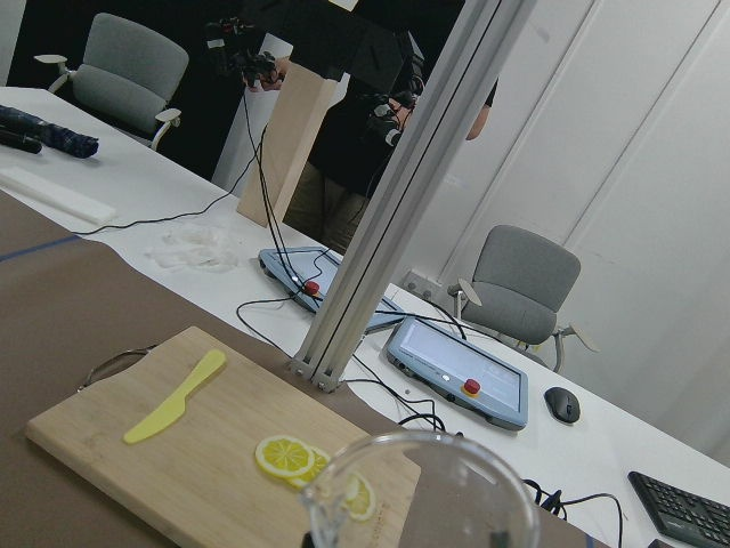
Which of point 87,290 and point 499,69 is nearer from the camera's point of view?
point 499,69

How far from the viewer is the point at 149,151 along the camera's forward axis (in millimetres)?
1468

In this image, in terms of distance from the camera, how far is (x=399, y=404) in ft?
3.01

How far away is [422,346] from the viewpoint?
3.553 feet

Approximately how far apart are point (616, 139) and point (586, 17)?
0.51 metres

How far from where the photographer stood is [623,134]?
2.23m

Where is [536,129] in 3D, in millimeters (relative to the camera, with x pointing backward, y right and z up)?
(-2319, 748, 627)

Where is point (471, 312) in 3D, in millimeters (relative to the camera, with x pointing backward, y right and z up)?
(-2098, 419, -159)

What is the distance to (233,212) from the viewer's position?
134.4 cm

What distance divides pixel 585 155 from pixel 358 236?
2.00 meters

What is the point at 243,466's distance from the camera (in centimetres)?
50.4

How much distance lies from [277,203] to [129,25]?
5.239 ft

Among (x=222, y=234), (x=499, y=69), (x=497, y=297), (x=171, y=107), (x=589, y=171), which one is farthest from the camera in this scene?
(x=171, y=107)

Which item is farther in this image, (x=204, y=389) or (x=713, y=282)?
(x=713, y=282)

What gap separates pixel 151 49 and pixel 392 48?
170.3cm

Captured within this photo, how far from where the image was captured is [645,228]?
232.5cm

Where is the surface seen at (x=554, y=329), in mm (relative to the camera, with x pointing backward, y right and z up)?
(-2283, 816, -247)

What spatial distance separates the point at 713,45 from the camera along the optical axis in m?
2.06

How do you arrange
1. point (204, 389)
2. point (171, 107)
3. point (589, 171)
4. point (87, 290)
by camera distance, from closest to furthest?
1. point (204, 389)
2. point (87, 290)
3. point (589, 171)
4. point (171, 107)

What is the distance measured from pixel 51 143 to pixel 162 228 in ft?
1.18

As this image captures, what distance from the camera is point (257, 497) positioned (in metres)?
0.48

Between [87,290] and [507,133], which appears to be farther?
[507,133]

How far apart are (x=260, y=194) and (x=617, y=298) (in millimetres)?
1851
